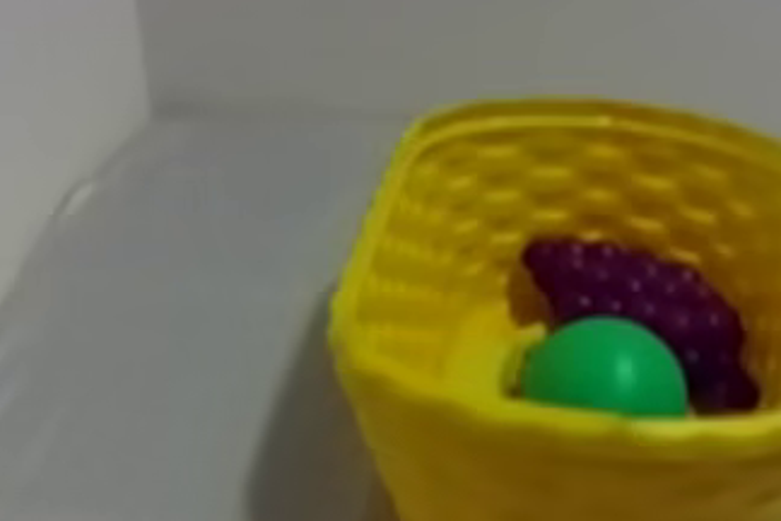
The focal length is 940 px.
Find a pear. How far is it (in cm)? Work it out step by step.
Location: (603, 365)
Endpoints: (527, 354), (683, 374)
Apparent size = sqrt((683 - 527)^2 + (374 - 354)^2) = 157 px
Physical size: about 6.3 cm
Depth = focal length * physical size / apparent size = 940 * 6.3 / 157 = 37.7 cm
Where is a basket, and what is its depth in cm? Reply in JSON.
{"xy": [625, 498], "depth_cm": 27.8}
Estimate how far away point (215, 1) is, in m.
0.635
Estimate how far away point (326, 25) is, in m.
0.642
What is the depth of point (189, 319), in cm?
48.8
